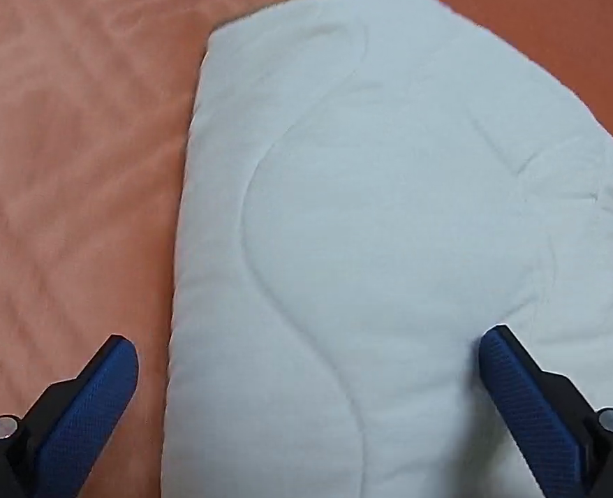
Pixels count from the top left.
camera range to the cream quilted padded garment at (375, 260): 12.3 centimeters.
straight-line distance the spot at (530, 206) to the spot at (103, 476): 18.5 centimeters.
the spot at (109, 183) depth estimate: 16.7 centimeters.
